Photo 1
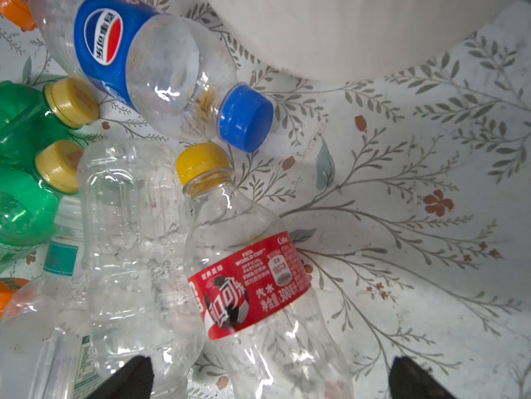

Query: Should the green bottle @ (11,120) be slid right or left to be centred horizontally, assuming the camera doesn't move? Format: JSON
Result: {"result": "right"}
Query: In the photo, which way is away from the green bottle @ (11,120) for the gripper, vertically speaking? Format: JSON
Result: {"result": "down"}
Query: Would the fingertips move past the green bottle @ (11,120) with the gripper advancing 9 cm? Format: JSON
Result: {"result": false}
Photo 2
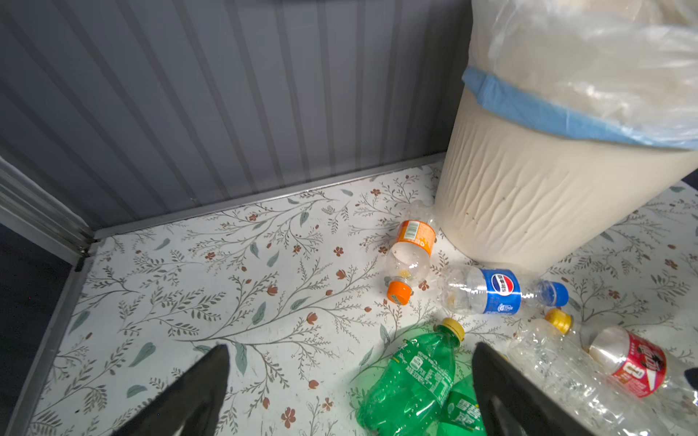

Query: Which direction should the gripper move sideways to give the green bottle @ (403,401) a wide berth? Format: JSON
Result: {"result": "left"}
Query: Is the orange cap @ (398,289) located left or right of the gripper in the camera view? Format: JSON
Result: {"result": "right"}
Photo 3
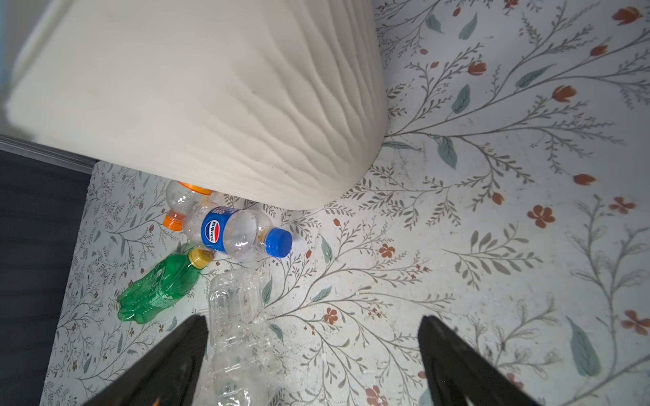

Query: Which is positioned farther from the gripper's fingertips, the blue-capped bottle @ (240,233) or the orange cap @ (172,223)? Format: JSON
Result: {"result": "orange cap"}
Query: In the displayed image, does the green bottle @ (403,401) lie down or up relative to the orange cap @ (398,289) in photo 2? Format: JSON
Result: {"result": "down"}
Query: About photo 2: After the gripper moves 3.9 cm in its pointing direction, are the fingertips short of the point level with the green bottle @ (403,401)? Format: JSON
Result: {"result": true}
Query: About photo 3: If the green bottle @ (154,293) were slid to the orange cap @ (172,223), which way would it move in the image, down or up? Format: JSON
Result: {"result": "up"}
